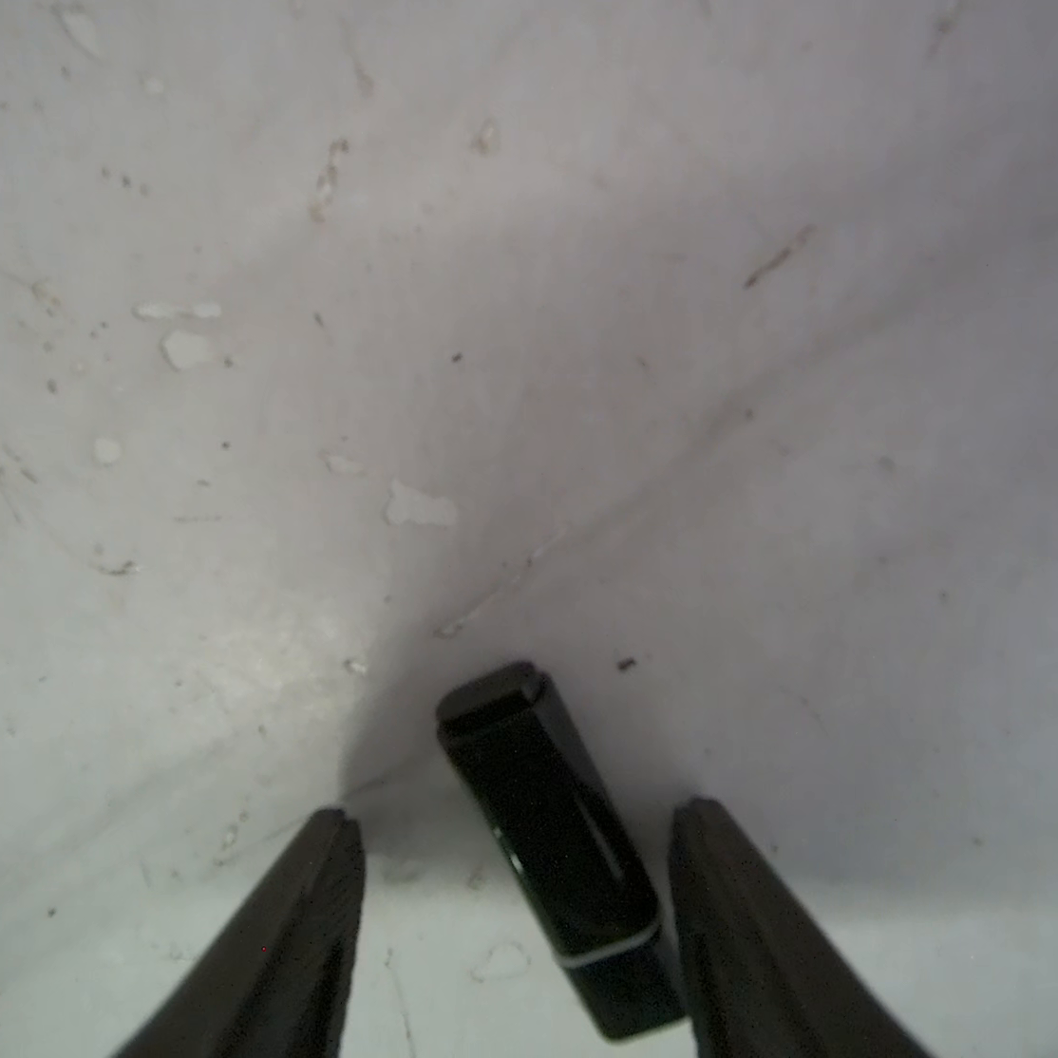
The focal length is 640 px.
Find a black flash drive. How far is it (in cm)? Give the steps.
Pixel: (511, 739)
Edge pixels: (517, 879), (622, 826)
Apparent size = √((622 - 517)² + (879 - 826)²) = 118 px
Physical size ≈ 1.6 cm
Depth = focal length · physical size / apparent size = 640 · 1.6 / 118 = 8.7 cm
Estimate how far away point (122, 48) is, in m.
0.07
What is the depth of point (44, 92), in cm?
7.6
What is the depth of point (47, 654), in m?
0.10
